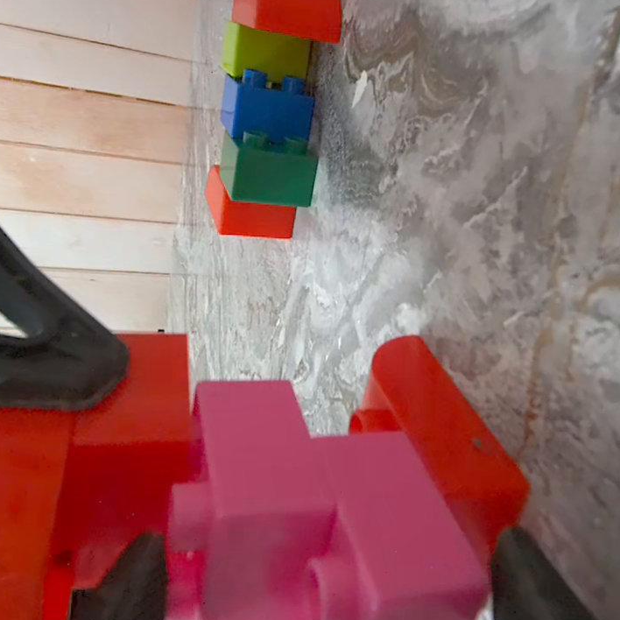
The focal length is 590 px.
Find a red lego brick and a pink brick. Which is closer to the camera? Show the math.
Red lego brick: at (284, 3), depth ~ 20.8 cm
Pink brick: at (400, 583), depth ~ 8.3 cm
Comparison: 8.3 < 20.8
Closer to the camera: pink brick
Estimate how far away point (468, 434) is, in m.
0.117
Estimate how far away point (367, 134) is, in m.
0.186
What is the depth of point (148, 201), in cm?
70.1
